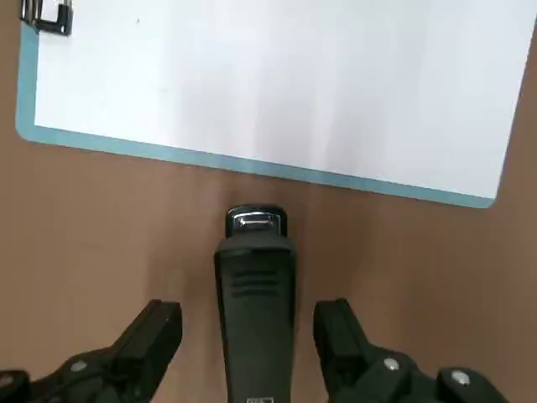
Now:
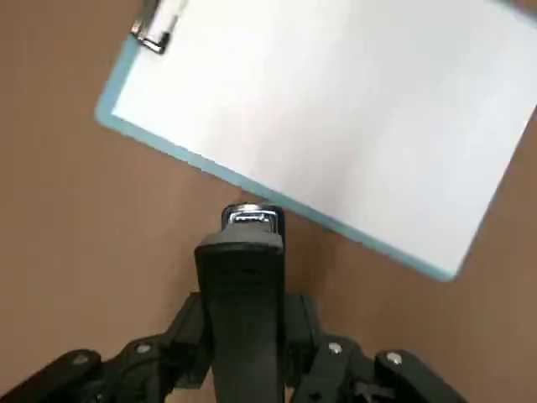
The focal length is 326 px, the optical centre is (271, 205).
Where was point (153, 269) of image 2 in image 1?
[140, 286]
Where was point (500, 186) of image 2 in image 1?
[525, 74]
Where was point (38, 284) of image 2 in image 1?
[20, 336]
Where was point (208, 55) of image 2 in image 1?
[123, 19]
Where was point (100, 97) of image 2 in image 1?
[15, 108]
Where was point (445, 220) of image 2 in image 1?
[464, 136]
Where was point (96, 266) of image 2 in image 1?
[76, 300]
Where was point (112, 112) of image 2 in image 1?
[36, 122]
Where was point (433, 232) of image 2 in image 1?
[453, 155]
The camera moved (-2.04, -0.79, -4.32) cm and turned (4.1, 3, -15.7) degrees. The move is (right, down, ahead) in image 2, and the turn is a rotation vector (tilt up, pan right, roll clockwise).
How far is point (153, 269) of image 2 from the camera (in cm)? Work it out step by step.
Match in image 1: (140, 286)
Lens distortion: small
Without the rotation = (140, 286) rotated by (-4.1, -3, 15.7) degrees = (96, 270)
Disparity in x = 96 - 153 = -57 px
Pixels from centre = 96 - 271 = -175 px
Depth = (focal length * move right - pixels from centre * move ahead) / disparity = (326 * (-2.04) - (-175) * (-4.32)) / (-57) = (-665.04 - 756) / (-57) = -1421.04 / (-57) = 24.9 cm
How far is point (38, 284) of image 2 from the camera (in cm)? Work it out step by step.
Match in image 1: (20, 336)
Lens distortion: small
Without the rotation = (20, 336) rotated by (-4.1, -3, 15.7) degrees = (-47, 289)
Disparity in x = -47 - 38 = -85 px
Pixels from centre = -47 - 271 = -318 px
Depth = (focal length * move right - pixels from centre * move ahead) / disparity = (326 * (-2.04) - (-318) * (-4.32)) / (-85) = (-665.04 - 1373.76) / (-85) = -2038.8 / (-85) = 24.0 cm
